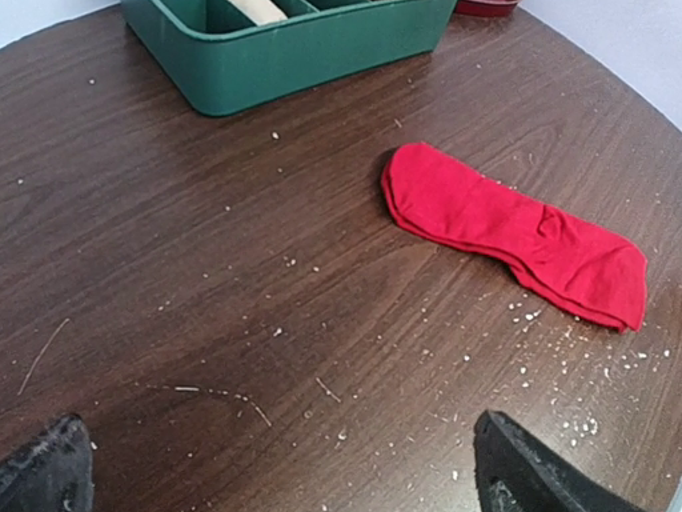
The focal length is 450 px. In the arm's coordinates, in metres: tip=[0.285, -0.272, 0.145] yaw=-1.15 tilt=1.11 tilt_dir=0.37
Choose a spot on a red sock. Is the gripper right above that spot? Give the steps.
Red sock: pixel (573, 262)
Where the gripper would land: (258, 484)
Gap right in the picture ≈ 0.230 m
Gap up in the picture ≈ 0.135 m
Picture right, in the arm's axes = (cos(yaw), sin(yaw)) = (cos(-1.15), sin(-1.15)) = (0.408, -0.913)
Picture up, in the arm's axes = (-sin(yaw), cos(yaw)) = (0.913, 0.408)
Move = gap right × picture right + gap up × picture up = 0.230 × (0.408, -0.913) + 0.135 × (0.913, 0.408) = (0.217, -0.155) m
New position = tip + move = (0.285, -0.272) + (0.217, -0.155) = (0.502, -0.427) m
Length of the move = √(0.217² + (-0.155)²) = 0.267 m
Lined up (within 0.02 m)? 0.267 ≥ 0.02, so no
